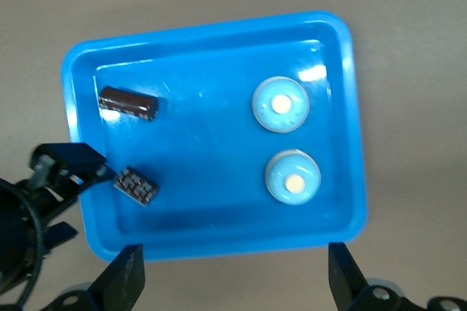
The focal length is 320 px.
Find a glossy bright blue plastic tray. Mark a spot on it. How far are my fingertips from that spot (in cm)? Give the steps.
Where the fingertips would meet: pixel (235, 249), depth ≈ 16.4 cm
Glossy bright blue plastic tray: pixel (207, 150), depth ≈ 38.7 cm
Ahead = object depth - fingertip depth = 38.7 - 16.4 = 22.3 cm
Right of the fingertips ≈ -5.0 cm
Down from the fingertips ≈ -4.1 cm
Distance = √(ahead² + right² + down²) = √(22.3² + (-5.0)² + (-4.1)²) = 23.2 cm
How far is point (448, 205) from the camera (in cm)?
37.9
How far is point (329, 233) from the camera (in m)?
0.363
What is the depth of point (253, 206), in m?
0.390
